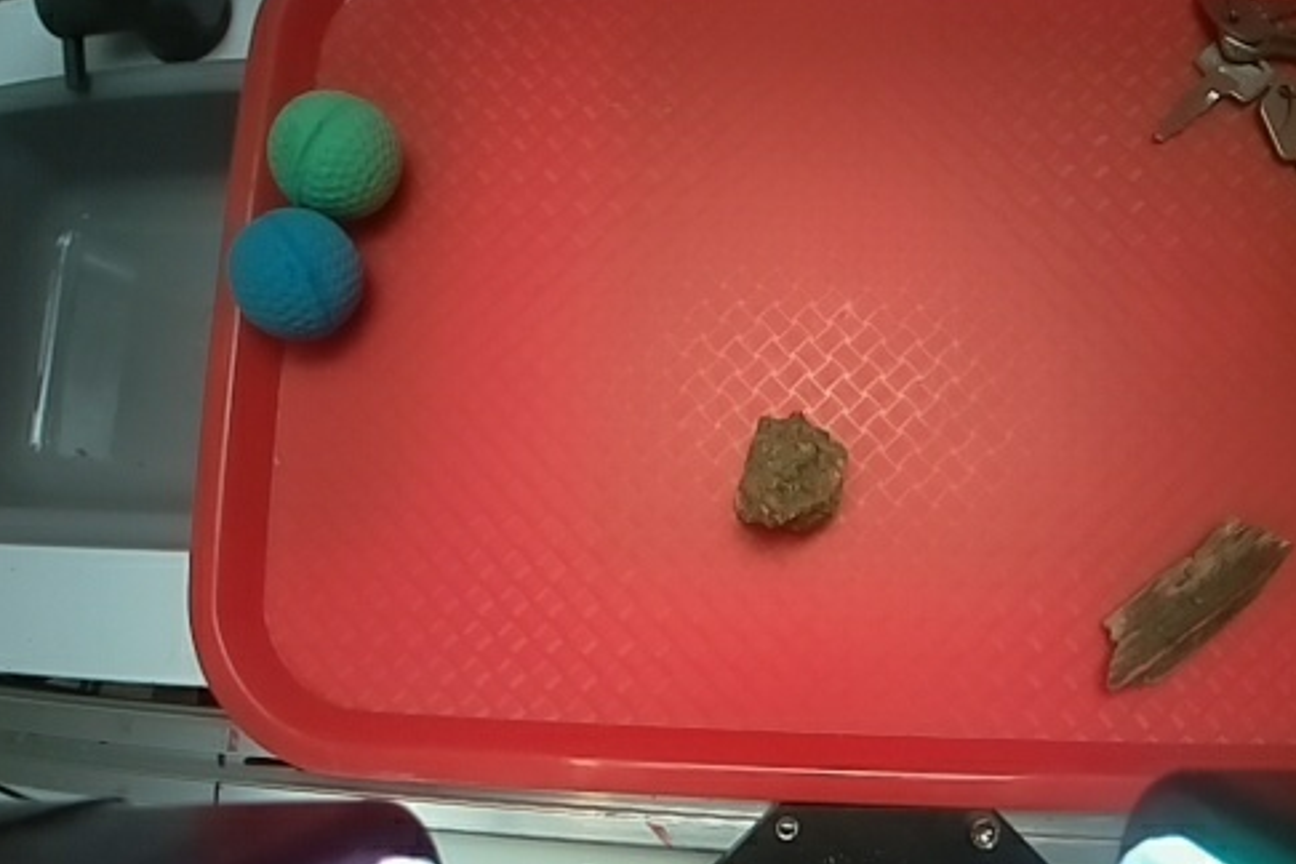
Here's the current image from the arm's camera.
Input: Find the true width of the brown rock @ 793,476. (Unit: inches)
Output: 1.3 inches
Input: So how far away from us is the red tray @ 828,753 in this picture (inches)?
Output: 10.9 inches
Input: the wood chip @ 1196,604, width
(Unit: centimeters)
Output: 2.7 centimeters
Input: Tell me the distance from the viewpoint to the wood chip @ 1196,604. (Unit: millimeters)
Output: 277 millimeters
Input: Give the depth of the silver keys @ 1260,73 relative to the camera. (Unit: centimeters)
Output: 29.4 centimeters
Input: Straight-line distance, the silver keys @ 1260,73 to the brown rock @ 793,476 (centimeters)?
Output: 21.9 centimeters
